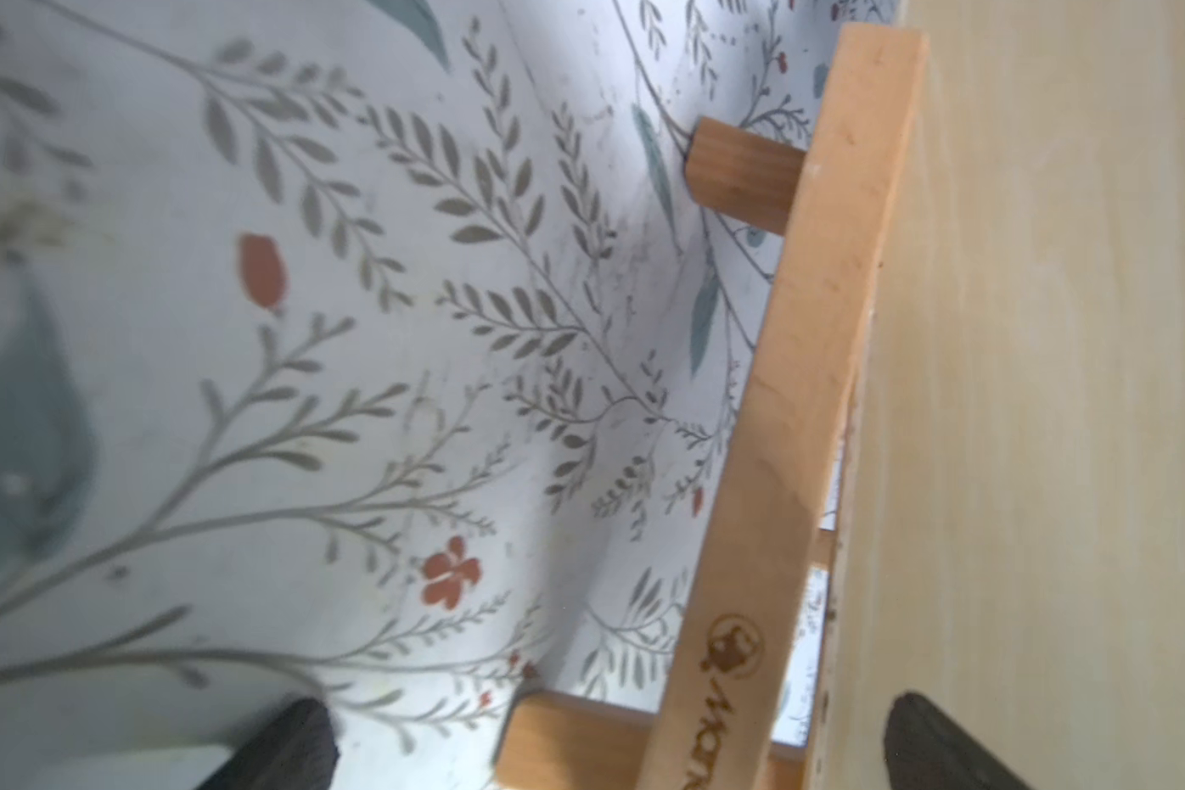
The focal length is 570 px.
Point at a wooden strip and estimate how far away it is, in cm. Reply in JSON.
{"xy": [709, 739], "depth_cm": 10.7}
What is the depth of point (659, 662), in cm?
19.5
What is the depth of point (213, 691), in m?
0.084
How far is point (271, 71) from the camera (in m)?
0.079
